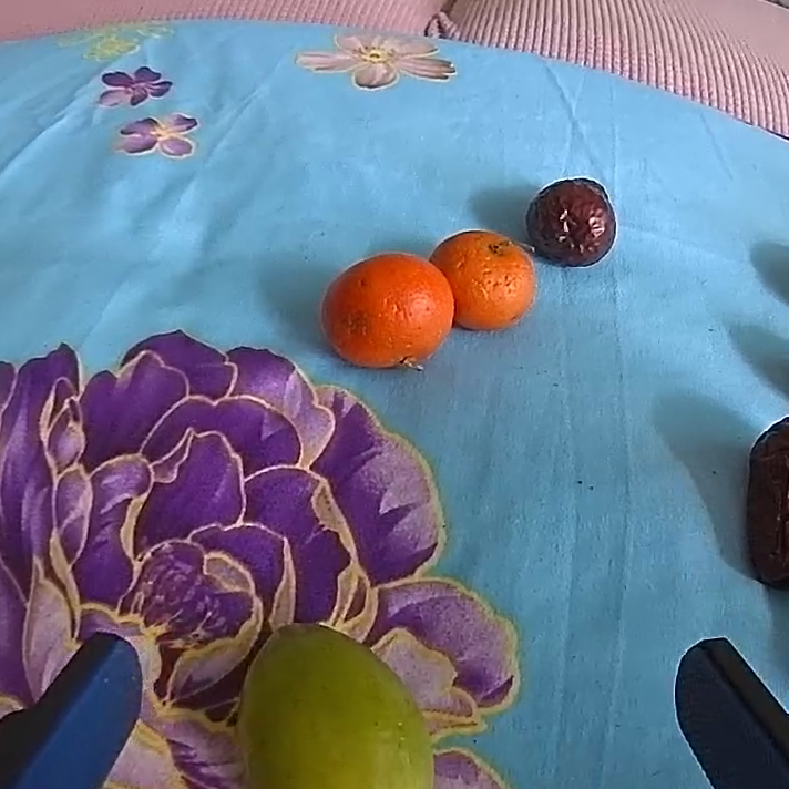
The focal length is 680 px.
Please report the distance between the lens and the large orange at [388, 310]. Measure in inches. That's 7.5 inches.
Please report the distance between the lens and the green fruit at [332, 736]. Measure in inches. That's 4.6 inches.
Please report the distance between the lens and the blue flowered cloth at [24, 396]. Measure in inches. That's 7.2 inches.
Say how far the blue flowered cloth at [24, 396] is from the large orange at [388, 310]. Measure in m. Roughly 0.113 metres in a straight line.
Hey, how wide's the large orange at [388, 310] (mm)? 39 millimetres, roughly.
